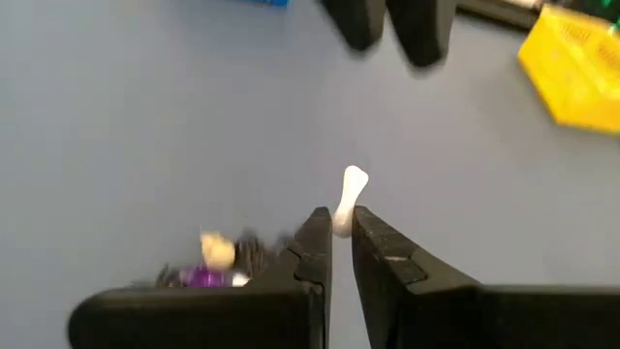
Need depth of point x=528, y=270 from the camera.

Approximately 9.2 inches.

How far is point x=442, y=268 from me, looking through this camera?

Approximately 2.6 inches.

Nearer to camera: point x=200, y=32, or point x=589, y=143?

Point x=200, y=32.

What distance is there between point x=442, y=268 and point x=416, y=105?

Approximately 10.6 inches.

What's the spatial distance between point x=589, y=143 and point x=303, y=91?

Approximately 13.1 inches.

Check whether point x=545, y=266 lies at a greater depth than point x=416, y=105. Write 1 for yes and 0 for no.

0

